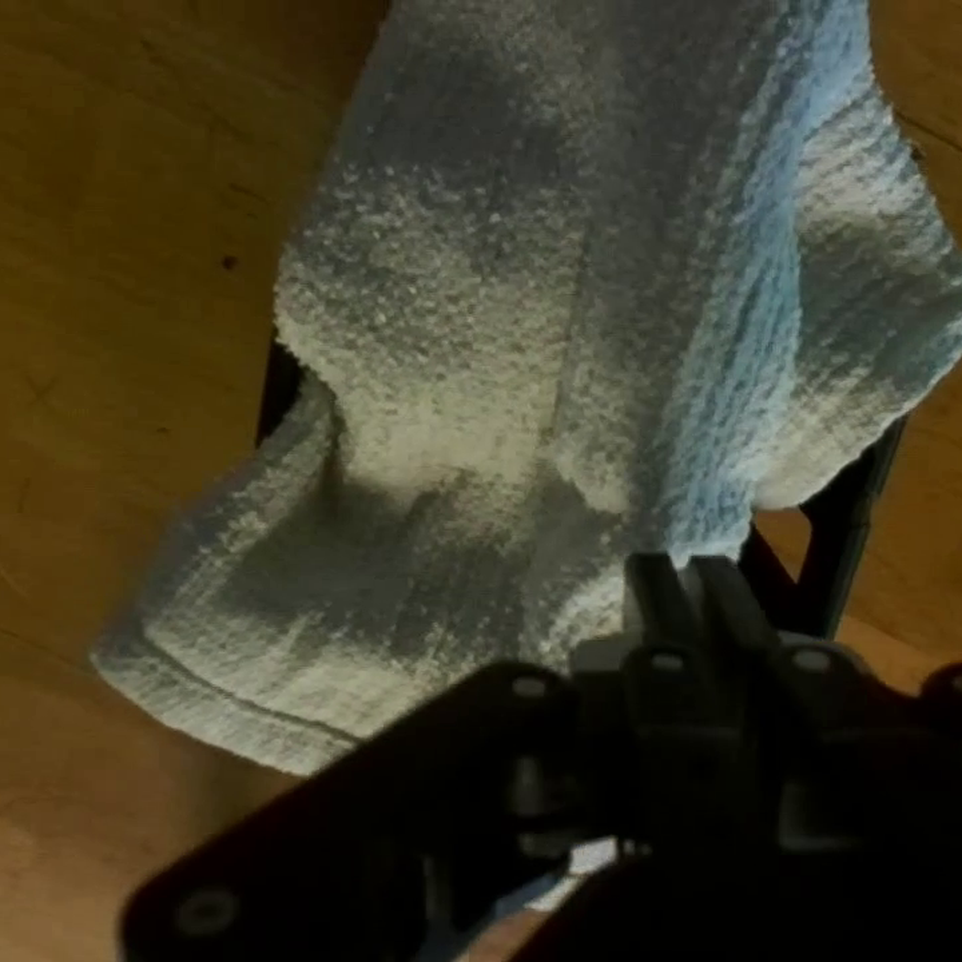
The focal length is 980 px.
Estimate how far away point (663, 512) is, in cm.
18.3
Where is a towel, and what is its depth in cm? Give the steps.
Location: (628, 285)
Endpoints: (283, 256), (805, 496)
Span in the image = √((805 − 283)² + (496 − 256)²) = 575 px
True span ≈ 11.5 cm
Distance from the camera = focal length × true span / span in the image = 980 × 11.5 / 575 = 19.6 cm
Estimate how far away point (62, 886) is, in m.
0.41
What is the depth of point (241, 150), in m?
0.32
